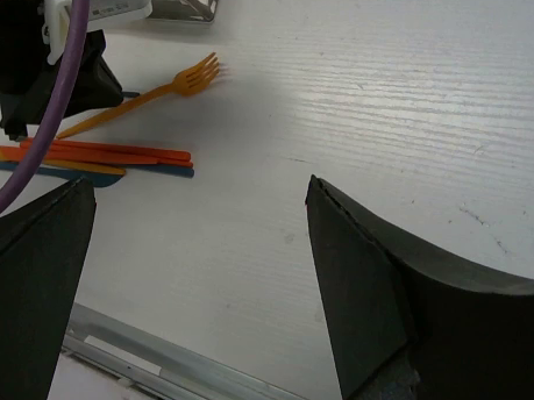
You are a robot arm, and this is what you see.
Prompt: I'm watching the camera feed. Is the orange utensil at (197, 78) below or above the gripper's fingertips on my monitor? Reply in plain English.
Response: In the image, the orange utensil at (197, 78) is above the gripper's fingertips.

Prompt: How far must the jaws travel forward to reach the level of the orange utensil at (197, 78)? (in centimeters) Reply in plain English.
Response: Along the gripper's pointing direction, the orange utensil at (197, 78) lies ahead of the fingertips by 19.0 centimeters.

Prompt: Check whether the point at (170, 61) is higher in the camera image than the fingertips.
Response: Yes.

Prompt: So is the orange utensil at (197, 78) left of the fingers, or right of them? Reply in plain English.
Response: To bring the tool in line with the orange utensil at (197, 78), nudge it left.

